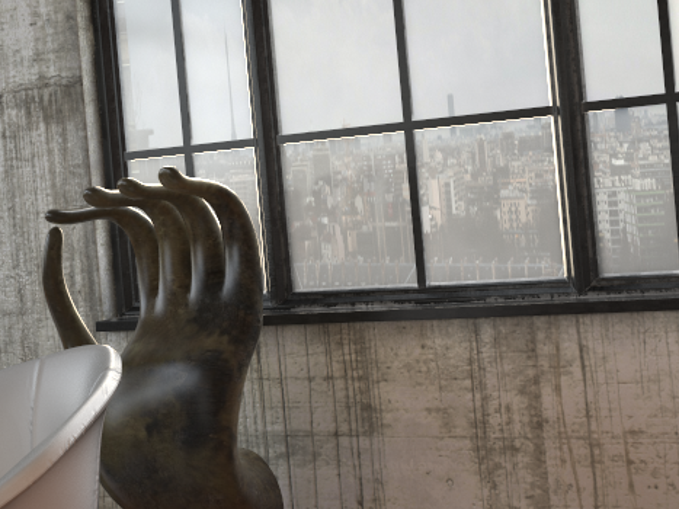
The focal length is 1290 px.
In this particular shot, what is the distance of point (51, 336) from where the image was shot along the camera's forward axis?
4941 mm

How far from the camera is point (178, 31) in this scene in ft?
15.3

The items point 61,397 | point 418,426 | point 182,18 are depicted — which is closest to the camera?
point 61,397

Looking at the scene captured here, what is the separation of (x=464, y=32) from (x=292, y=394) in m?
1.36

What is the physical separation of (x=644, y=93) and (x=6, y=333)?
2.61 m

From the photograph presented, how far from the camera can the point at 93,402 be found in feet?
9.76

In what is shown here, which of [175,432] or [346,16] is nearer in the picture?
[175,432]

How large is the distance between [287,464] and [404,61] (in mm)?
1435

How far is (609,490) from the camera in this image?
3944mm

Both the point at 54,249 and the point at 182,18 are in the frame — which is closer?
the point at 54,249

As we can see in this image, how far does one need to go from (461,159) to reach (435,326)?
551 mm

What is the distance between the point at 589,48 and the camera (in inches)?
156

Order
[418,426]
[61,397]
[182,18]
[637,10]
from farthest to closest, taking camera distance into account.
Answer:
[182,18], [418,426], [637,10], [61,397]

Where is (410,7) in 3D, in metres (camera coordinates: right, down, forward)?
(0.24, -0.82, 4.24)

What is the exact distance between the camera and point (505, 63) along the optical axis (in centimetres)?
409

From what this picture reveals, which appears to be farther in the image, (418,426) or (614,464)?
(418,426)

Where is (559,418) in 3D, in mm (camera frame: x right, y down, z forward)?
(682, 507, 4001)

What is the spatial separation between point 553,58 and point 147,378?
1595mm

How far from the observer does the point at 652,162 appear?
3894 millimetres

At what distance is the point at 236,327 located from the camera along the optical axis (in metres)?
3.91

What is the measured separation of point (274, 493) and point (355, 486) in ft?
1.33

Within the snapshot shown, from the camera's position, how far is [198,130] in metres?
4.68

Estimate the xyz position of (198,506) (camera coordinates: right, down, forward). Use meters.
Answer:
(-0.42, 0.75, 3.94)
